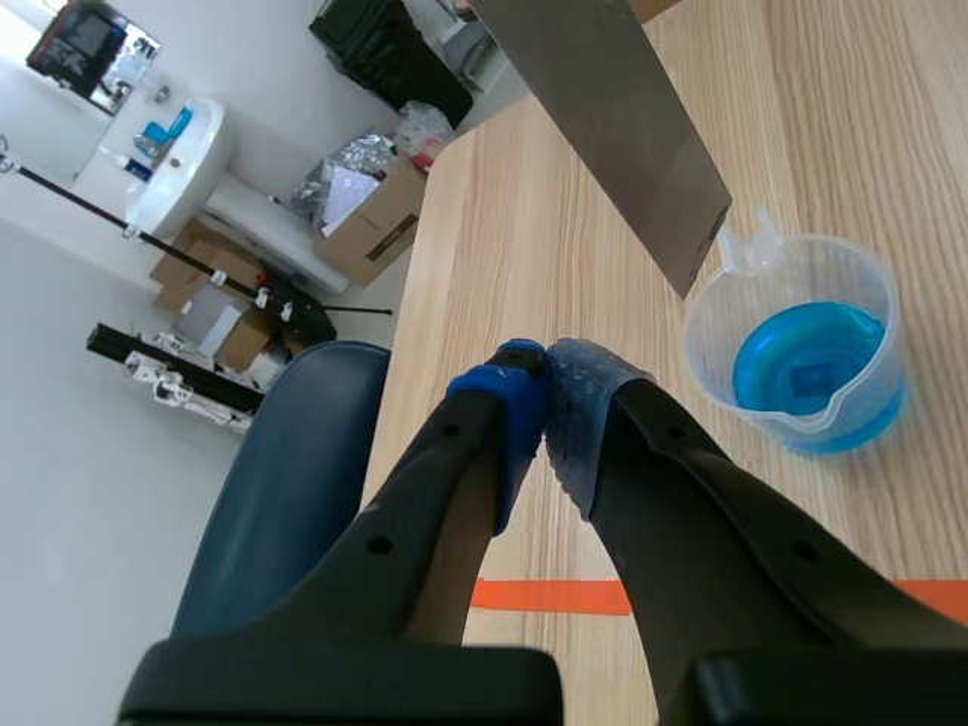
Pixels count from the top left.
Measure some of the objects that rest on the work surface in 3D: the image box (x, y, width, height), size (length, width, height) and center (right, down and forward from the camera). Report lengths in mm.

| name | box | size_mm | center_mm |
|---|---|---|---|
| clear plastic measuring cup | [684, 210, 220, 242] | [101, 88, 87] | [160, -3, 300] |

